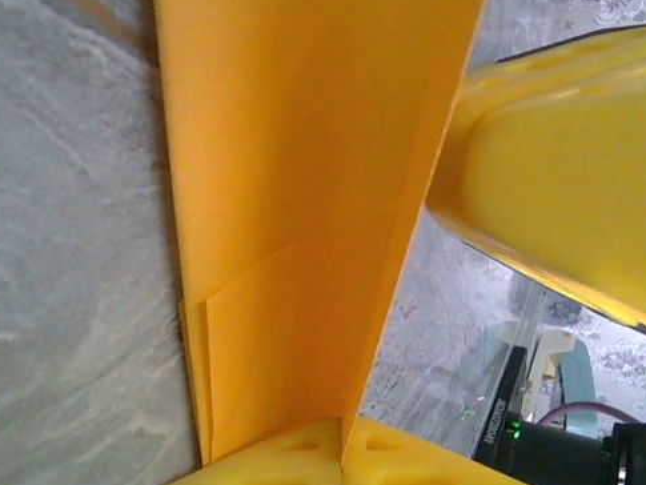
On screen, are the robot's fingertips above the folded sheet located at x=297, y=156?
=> No.
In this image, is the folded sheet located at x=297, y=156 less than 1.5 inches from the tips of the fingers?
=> No.
